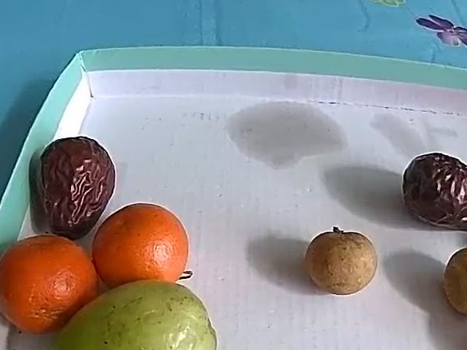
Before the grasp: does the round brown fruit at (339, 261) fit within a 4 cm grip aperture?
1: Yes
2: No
1: Yes
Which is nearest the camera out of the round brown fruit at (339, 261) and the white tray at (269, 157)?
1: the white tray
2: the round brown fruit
2: the round brown fruit
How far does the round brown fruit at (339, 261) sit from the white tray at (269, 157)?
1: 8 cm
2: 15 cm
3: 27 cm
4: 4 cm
1: 8 cm
